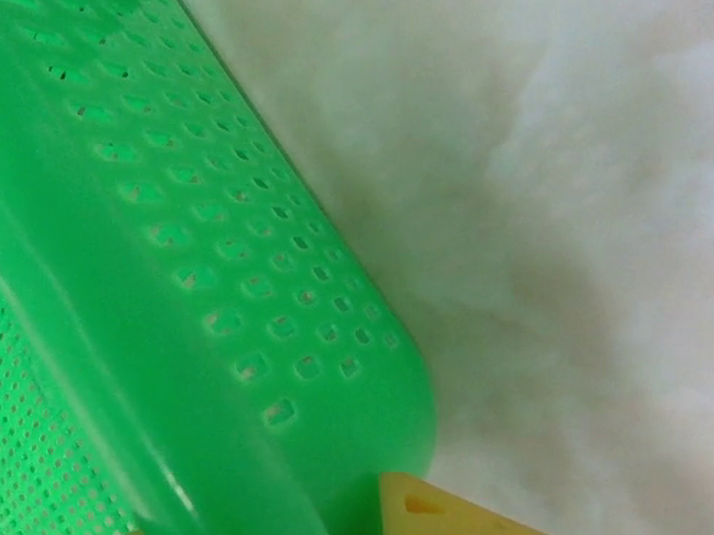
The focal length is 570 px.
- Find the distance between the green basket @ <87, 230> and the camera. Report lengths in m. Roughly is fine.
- roughly 0.06 m
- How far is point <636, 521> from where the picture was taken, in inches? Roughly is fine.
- roughly 5 in
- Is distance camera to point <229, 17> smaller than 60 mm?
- nope
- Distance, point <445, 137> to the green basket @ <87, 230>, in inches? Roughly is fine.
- roughly 3 in
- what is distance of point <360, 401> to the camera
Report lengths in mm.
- roughly 109 mm
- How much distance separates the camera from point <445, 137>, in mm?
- roughly 116 mm
